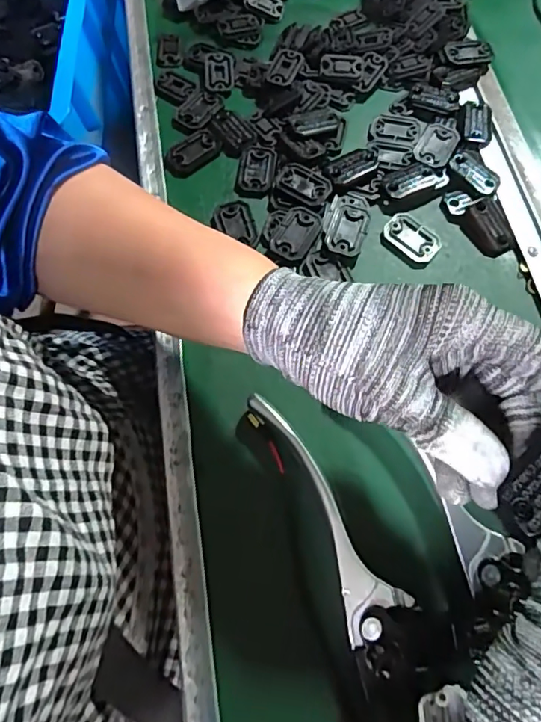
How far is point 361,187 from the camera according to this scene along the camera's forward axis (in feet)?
1.244

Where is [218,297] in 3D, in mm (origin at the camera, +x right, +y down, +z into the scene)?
(-22, -31, 241)

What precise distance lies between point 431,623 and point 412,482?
7.3 centimetres

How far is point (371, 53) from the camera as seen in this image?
0.401 meters

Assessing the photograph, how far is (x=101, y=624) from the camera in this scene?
26.5 cm

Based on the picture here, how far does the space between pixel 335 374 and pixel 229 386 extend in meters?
0.151

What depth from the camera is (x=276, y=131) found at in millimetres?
402

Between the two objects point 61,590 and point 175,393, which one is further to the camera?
point 175,393

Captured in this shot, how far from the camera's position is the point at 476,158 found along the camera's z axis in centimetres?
37.8

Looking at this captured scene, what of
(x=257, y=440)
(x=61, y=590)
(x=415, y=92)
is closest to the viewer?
(x=61, y=590)

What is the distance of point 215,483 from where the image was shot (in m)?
0.345

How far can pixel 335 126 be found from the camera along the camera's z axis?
0.392 m

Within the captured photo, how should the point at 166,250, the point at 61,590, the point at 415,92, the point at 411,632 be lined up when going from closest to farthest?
the point at 61,590, the point at 166,250, the point at 411,632, the point at 415,92

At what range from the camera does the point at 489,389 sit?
0.236 meters

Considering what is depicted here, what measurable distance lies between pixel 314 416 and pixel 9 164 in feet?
0.739

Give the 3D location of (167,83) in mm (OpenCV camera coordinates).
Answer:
(-86, -238, 426)

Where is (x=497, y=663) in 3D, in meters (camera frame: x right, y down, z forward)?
(0.073, 0.092, 0.175)

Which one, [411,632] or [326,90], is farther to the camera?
[326,90]

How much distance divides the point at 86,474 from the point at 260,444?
100 mm

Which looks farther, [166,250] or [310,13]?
[310,13]

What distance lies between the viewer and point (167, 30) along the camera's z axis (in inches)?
17.52

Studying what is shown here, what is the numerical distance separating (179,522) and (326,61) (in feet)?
1.177

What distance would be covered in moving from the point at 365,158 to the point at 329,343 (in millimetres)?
230
